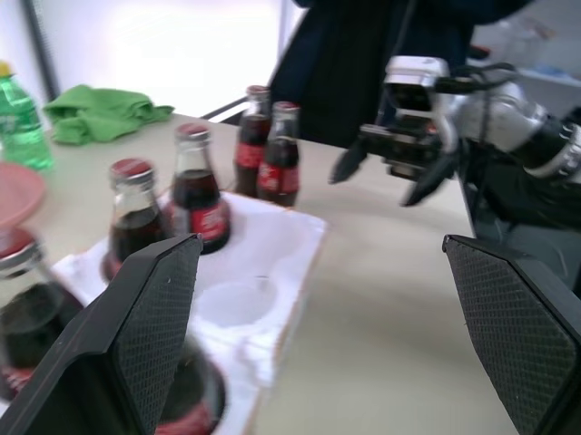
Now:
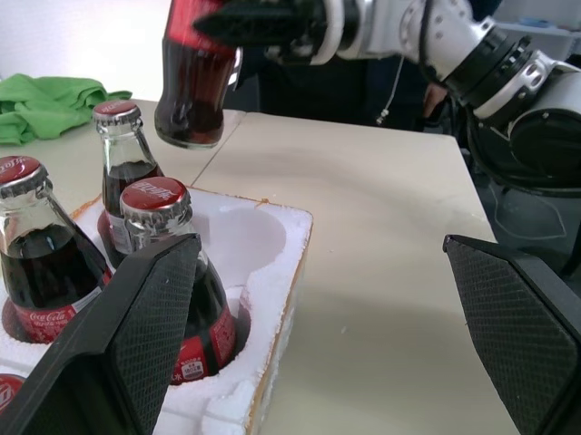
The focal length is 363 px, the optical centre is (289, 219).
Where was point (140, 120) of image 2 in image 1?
[207, 140]
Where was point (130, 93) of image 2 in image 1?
[172, 108]
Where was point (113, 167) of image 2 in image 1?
[182, 171]
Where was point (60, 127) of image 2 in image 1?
[114, 133]
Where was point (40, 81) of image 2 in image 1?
[99, 91]
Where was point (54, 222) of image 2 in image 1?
[149, 206]
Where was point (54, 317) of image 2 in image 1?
hidden
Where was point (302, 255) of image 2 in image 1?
[317, 251]
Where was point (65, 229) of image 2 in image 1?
[154, 212]
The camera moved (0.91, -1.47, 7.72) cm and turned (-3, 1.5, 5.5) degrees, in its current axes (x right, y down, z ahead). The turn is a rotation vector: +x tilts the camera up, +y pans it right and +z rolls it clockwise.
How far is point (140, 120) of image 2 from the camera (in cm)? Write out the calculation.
In image 1: (207, 140)
Lens distortion: small
Without the rotation = (207, 140) rotated by (3, -1.5, -5.5) degrees = (188, 128)
Disparity in x = 188 - 140 = 48 px
Pixels from centre = 188 - 289 = -101 px
Depth = (focal length * move right - pixels from centre * move ahead) / disparity = (363 * 0.91 - (-101) * 7.72) / 48 = (330.33 - (-779.72)) / 48 = 1110.05 / 48 = 23.1 cm
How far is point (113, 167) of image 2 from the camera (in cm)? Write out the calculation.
In image 1: (182, 171)
Lens distortion: small
Without the rotation = (182, 171) rotated by (3, -1.5, -5.5) degrees = (166, 162)
Disparity in x = 166 - 113 = 53 px
Pixels from centre = 166 - 289 = -123 px
Depth = (focal length * move right - pixels from centre * move ahead) / disparity = (363 * 0.91 - (-123) * 7.72) / 53 = (330.33 - (-949.56)) / 53 = 1279.89 / 53 = 24.1 cm
